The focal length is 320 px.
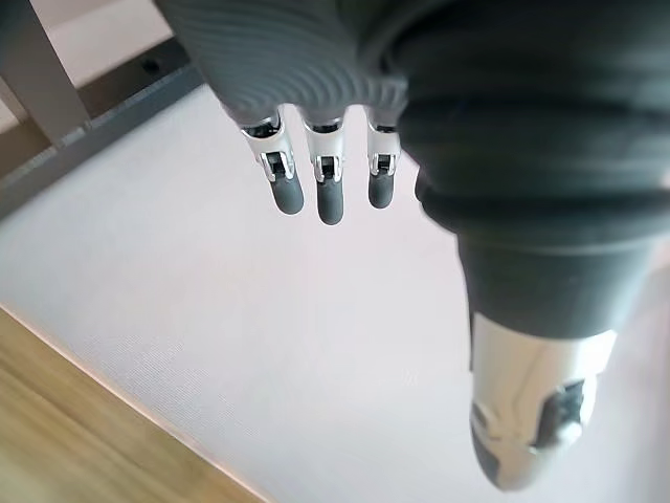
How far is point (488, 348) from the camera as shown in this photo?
0.067 metres

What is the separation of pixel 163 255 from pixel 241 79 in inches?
3.96

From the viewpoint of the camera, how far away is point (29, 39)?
0.351 ft

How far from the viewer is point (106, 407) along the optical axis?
11.1 centimetres

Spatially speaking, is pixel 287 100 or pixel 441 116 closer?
pixel 441 116

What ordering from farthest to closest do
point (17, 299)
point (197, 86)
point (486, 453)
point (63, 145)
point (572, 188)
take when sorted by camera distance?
point (197, 86) → point (63, 145) → point (17, 299) → point (486, 453) → point (572, 188)

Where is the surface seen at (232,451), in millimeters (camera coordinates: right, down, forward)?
(-46, 79, 130)

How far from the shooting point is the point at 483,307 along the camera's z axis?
0.064m

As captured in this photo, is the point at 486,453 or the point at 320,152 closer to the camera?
the point at 486,453

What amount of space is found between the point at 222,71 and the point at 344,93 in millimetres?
28

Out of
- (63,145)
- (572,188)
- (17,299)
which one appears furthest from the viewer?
(63,145)

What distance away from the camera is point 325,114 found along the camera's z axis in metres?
0.087

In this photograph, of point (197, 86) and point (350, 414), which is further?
point (197, 86)

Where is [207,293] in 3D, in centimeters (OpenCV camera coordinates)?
(-6.3, 1.6, 14.7)

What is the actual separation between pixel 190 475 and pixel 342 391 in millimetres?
71

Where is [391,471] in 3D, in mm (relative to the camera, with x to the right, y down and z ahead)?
(23, 102, 152)

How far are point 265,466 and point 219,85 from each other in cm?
14.1

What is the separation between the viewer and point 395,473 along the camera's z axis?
0.499ft

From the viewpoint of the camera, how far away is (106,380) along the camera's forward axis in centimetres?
12.2

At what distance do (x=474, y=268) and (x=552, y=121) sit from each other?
28mm

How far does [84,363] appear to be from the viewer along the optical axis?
121 millimetres

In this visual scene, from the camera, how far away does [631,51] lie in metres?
0.036
